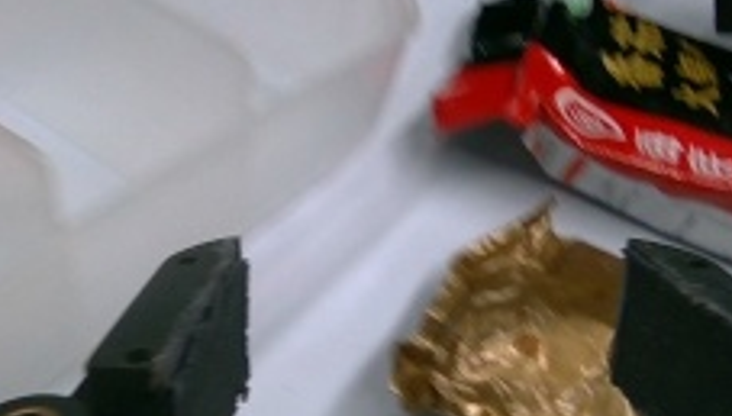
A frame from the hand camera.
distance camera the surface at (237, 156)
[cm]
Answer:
about 16cm
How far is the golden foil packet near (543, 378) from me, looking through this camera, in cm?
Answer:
about 16cm
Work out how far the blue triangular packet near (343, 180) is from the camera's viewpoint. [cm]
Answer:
blue triangular packet not visible
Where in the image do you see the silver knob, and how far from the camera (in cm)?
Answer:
can't see any silver knob
